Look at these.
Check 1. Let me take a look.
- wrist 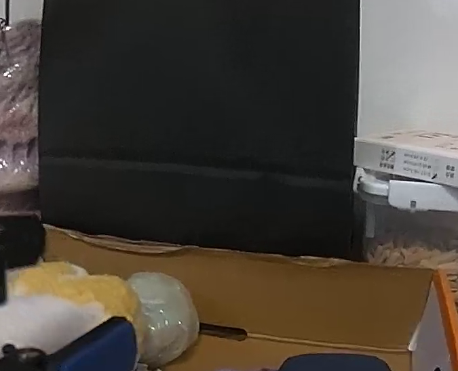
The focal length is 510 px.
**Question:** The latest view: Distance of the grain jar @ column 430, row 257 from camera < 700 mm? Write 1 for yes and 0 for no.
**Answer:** 1

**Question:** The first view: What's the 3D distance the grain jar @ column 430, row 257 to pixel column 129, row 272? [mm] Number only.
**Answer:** 224

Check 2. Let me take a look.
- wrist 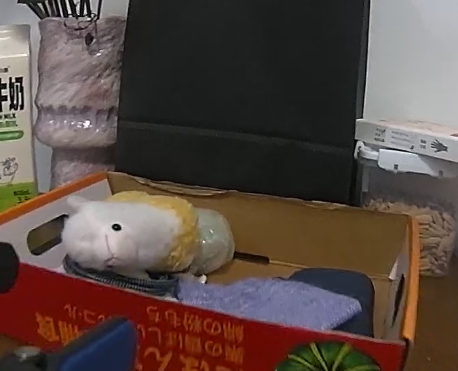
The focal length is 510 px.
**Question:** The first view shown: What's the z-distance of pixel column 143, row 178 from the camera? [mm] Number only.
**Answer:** 372

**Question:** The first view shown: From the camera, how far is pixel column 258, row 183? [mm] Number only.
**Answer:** 345

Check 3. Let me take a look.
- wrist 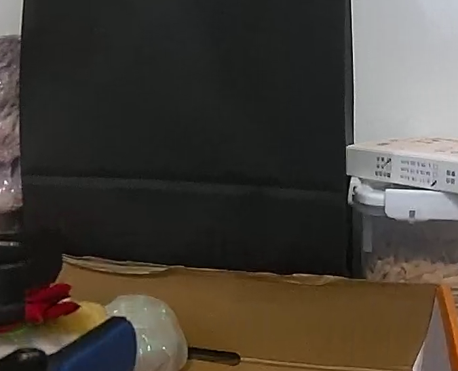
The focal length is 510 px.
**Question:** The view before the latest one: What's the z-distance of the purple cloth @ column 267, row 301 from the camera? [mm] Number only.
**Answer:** 368

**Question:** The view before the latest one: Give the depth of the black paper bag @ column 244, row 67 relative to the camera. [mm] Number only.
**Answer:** 475

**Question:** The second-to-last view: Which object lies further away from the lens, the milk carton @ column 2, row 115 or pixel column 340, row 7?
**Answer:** milk carton @ column 2, row 115

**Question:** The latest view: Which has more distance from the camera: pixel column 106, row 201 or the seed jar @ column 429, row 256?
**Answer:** pixel column 106, row 201

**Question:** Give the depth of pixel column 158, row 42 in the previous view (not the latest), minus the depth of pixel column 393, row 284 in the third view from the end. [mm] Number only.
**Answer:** 181

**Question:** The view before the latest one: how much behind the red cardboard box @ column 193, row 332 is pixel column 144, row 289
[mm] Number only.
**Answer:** 77

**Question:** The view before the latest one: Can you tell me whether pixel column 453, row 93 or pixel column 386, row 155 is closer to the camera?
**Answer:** pixel column 386, row 155

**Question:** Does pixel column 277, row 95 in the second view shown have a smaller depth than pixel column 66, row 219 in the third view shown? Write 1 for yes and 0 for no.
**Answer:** 0

